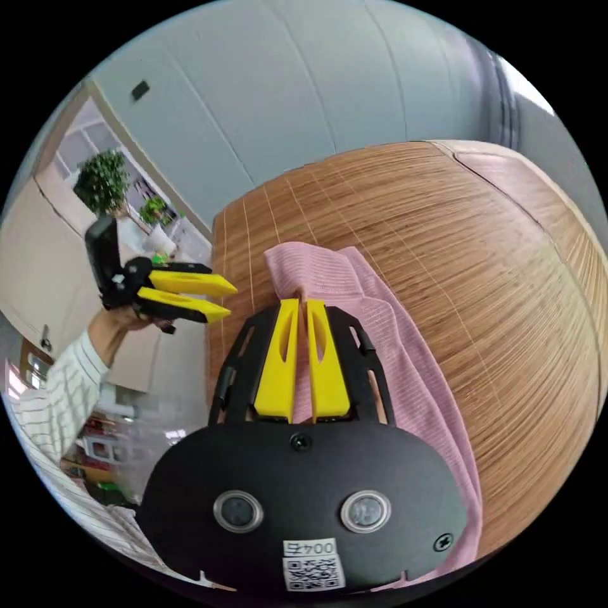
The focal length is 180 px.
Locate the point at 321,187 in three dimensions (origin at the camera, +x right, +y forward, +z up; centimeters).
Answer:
(4.5, 45.2, 36.3)

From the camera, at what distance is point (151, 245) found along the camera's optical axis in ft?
6.081

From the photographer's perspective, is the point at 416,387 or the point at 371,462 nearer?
the point at 371,462

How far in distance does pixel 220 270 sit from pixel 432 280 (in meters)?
0.493

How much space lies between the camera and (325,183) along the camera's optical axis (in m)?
0.453

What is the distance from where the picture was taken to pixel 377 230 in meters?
0.338

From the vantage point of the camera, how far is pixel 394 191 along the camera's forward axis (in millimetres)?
373

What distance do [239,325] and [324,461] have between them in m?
0.336

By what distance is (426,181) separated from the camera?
0.356 m

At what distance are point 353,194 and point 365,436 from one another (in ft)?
1.693

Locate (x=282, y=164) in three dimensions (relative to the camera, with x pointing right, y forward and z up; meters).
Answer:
(-0.173, 1.028, 1.047)

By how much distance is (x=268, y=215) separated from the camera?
473 mm

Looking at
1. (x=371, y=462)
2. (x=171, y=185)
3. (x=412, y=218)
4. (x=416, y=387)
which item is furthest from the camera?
(x=171, y=185)

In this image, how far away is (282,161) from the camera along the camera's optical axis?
3.304 feet

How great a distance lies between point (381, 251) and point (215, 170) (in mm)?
1312

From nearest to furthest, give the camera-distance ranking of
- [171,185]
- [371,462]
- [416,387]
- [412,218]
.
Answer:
[371,462] < [416,387] < [412,218] < [171,185]

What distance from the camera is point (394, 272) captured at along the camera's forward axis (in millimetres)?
289

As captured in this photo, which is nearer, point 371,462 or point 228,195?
point 371,462

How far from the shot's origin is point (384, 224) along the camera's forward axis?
1.110 feet

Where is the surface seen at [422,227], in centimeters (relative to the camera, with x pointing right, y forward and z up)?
(24.8, 30.6, 17.6)

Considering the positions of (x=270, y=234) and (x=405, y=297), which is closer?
(x=405, y=297)

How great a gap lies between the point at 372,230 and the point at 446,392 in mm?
328

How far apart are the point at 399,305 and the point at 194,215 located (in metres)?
1.536
